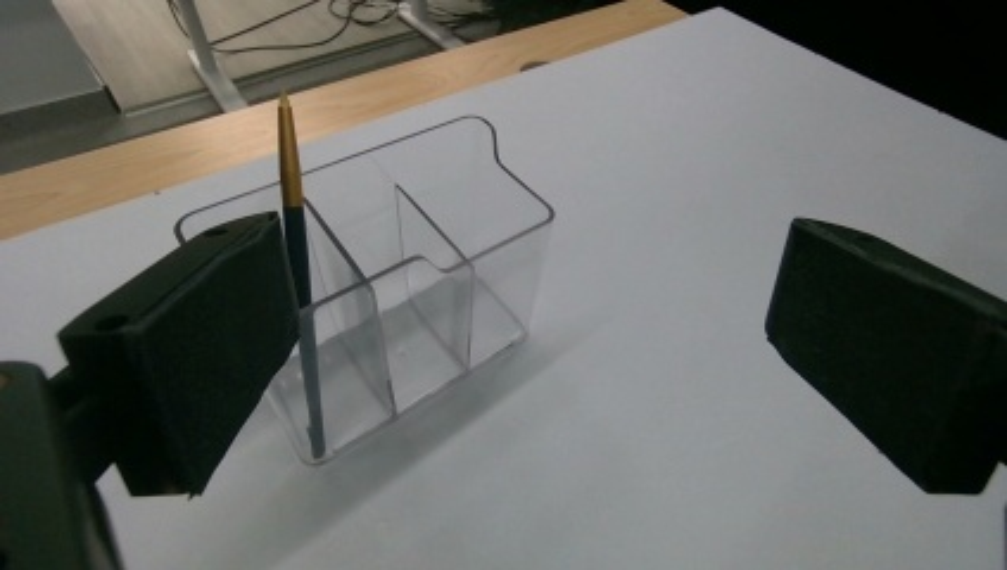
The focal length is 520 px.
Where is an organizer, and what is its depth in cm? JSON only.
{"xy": [428, 222], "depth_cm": 21.1}
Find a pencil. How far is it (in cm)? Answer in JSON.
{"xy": [317, 433], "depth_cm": 20.6}
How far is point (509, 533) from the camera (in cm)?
21.2
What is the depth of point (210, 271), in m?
0.068
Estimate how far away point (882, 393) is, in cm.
7.2
